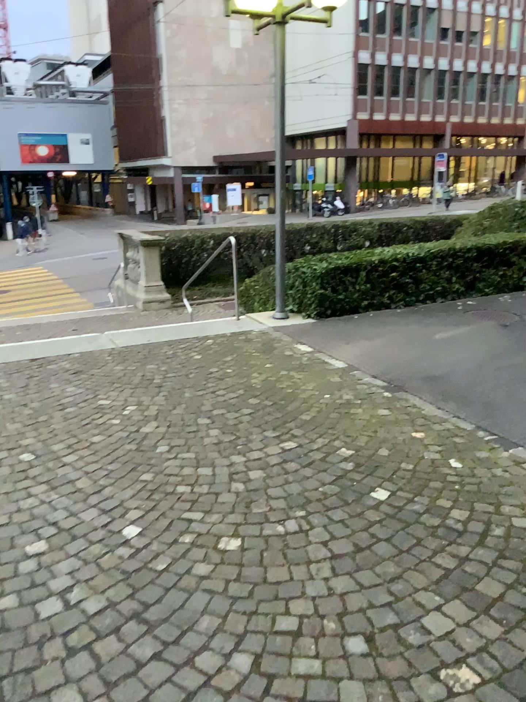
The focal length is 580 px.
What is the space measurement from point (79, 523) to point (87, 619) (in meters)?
0.66

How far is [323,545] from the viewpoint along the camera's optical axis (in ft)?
8.18

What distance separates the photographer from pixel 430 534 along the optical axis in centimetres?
256

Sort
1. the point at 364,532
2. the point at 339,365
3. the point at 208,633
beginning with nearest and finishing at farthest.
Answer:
the point at 208,633 < the point at 364,532 < the point at 339,365

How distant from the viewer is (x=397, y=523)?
8.68 ft

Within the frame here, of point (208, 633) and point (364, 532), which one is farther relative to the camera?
point (364, 532)

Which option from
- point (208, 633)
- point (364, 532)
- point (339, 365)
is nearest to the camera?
point (208, 633)

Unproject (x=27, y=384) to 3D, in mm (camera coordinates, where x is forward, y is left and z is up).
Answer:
(4637, 1868, -323)

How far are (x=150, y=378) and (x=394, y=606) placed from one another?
9.88 feet

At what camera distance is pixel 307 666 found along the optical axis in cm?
186

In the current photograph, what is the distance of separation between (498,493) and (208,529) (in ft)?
4.71

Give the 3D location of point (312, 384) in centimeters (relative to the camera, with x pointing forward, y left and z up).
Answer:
(455, -39, -32)

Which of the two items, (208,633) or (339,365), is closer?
(208,633)

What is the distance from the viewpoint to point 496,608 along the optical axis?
211 cm

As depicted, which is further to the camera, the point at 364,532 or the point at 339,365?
the point at 339,365

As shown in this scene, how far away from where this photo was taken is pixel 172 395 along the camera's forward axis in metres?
4.37

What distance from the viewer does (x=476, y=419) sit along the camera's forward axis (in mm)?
3838

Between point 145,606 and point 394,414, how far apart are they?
2.27m

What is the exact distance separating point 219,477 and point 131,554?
744mm

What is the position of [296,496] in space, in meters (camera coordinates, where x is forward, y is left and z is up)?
(2.90, -0.17, -0.76)

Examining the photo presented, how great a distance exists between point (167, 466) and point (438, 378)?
240 cm

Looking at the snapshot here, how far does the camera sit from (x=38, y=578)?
232cm

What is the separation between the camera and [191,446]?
11.5ft
